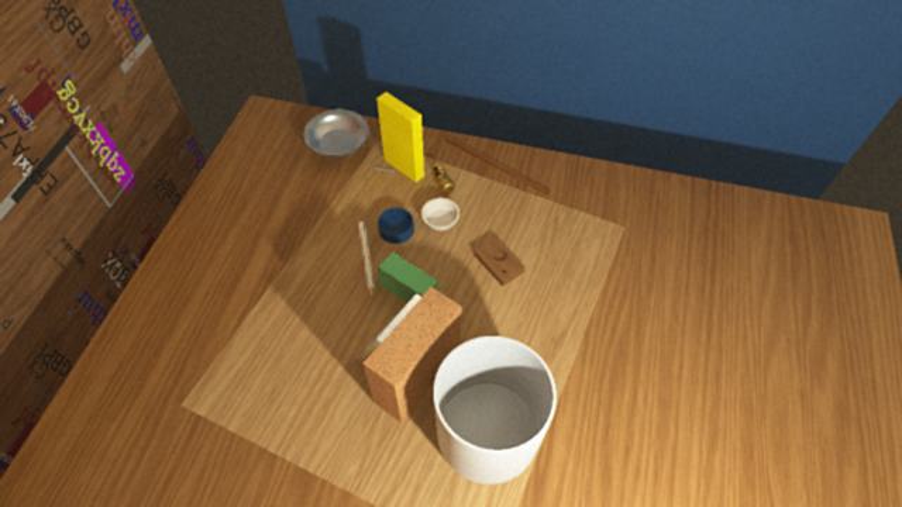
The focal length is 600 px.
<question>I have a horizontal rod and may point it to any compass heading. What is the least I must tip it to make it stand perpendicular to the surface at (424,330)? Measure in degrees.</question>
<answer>roughly 90°</answer>
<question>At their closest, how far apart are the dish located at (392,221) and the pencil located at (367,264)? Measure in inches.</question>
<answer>roughly 0.8 inches</answer>
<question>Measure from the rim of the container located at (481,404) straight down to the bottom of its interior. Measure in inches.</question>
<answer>roughly 5.2 inches</answer>
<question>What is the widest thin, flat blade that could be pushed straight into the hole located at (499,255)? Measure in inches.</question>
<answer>roughly 0.8 inches</answer>
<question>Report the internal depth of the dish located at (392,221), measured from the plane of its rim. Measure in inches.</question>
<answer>roughly 0.6 inches</answer>
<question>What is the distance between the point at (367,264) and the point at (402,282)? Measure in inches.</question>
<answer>roughly 3.6 inches</answer>
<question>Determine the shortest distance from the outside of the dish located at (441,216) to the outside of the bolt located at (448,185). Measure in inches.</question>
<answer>roughly 0.9 inches</answer>
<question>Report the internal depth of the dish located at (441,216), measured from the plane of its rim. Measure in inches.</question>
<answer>roughly 0.7 inches</answer>
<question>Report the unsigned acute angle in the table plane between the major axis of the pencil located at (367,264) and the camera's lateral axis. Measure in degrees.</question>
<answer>roughly 78°</answer>
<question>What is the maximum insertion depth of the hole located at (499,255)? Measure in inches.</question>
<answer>roughly 0.3 inches</answer>
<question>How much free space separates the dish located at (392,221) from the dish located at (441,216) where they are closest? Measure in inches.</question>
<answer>roughly 0.6 inches</answer>
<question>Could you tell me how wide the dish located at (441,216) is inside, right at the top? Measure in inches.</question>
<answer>roughly 2.1 inches</answer>
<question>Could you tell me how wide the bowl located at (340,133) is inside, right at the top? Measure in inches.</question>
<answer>roughly 4.2 inches</answer>
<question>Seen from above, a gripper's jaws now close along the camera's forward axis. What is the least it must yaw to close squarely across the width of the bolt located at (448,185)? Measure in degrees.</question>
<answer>roughly 65°</answer>
